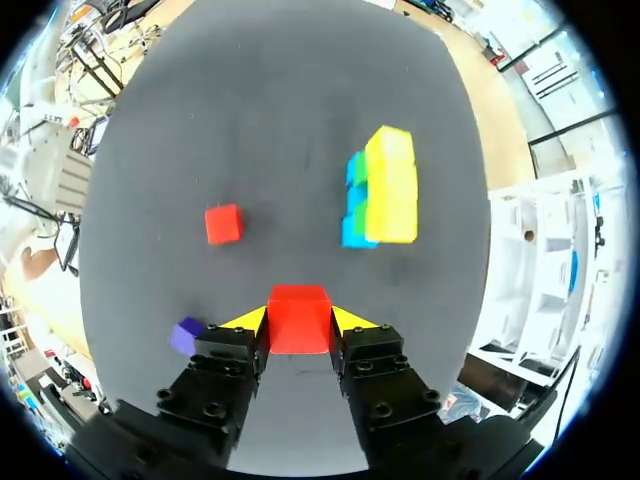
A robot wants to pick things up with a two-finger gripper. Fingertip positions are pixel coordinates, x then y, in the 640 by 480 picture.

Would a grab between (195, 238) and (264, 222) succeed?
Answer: Yes

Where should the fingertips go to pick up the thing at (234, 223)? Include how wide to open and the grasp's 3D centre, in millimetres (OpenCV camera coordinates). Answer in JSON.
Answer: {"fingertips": [[204, 231], [252, 221]], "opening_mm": 54, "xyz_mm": [-83, -7, 210]}

